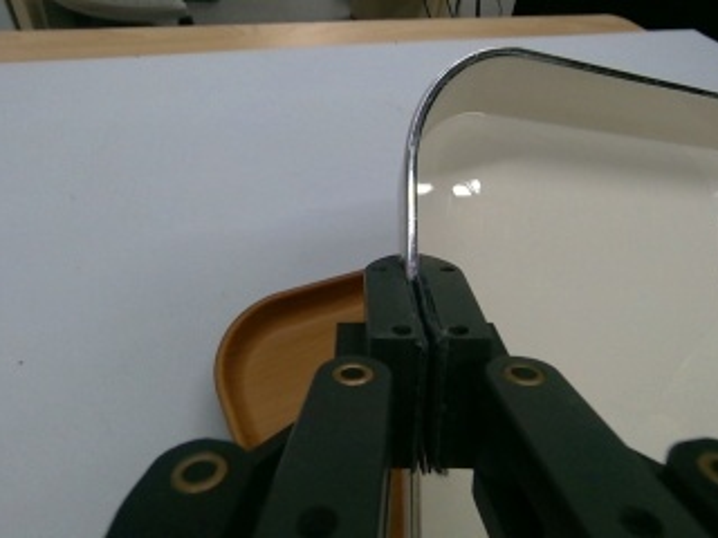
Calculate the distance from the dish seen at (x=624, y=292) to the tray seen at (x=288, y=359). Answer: 0.122 m.
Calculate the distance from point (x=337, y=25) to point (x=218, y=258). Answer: 0.335 m.
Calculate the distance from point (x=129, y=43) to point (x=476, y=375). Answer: 0.402 m.
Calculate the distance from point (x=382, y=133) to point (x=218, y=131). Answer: 0.099 m.
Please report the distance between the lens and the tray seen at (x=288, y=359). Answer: 0.182 m.
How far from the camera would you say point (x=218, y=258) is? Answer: 0.215 m.
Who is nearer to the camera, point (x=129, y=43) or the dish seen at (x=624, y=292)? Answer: The dish seen at (x=624, y=292).
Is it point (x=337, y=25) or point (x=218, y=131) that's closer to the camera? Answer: Point (x=218, y=131).
